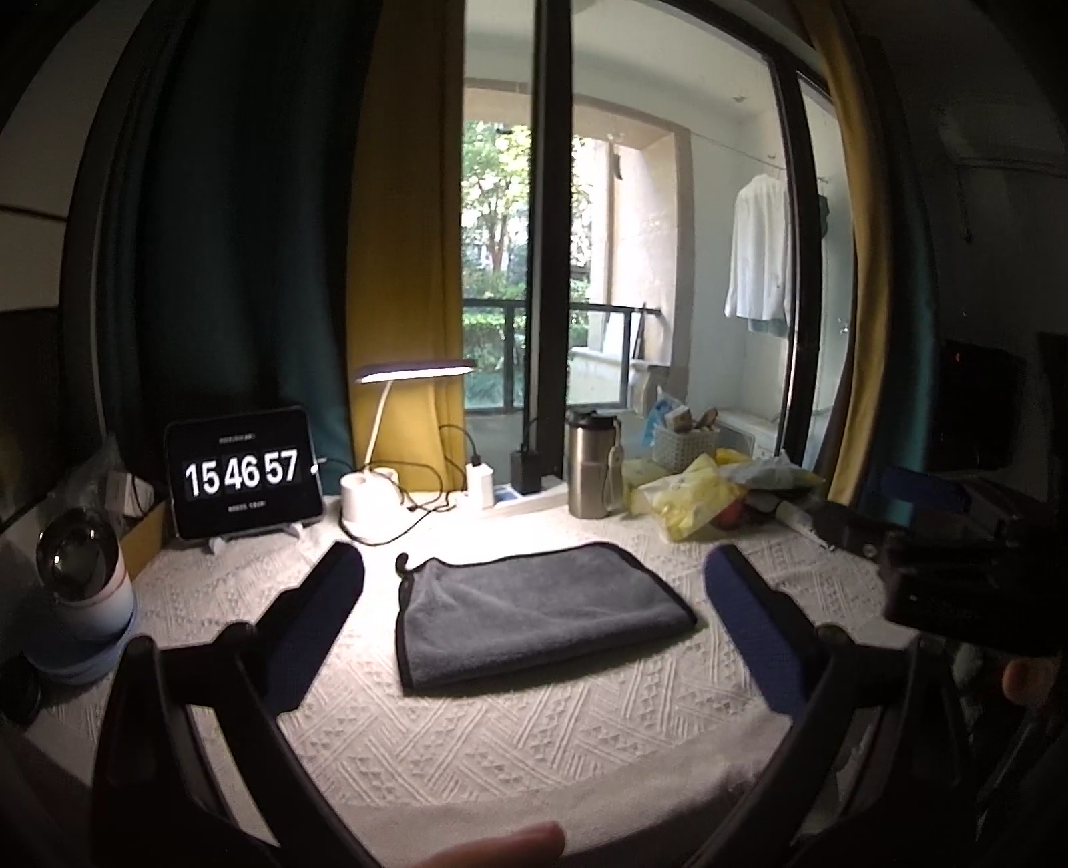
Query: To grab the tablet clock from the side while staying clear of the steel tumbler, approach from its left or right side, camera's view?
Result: left
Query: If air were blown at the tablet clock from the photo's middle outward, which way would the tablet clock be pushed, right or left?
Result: left
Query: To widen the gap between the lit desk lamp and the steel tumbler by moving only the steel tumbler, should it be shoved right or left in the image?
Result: right
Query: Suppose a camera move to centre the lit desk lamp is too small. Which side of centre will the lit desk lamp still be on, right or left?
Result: left
